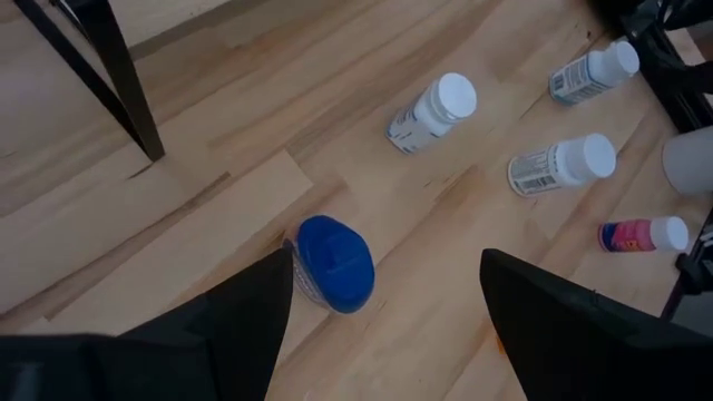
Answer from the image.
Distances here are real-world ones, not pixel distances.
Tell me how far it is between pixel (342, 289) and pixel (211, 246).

4.8 inches

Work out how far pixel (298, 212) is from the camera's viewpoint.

12.3 inches

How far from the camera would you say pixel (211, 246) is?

11.1 inches

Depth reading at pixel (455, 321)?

14.1 inches

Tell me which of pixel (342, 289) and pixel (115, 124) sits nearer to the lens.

pixel (342, 289)

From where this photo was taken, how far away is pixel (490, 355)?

14.5 inches

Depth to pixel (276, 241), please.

11.9 inches

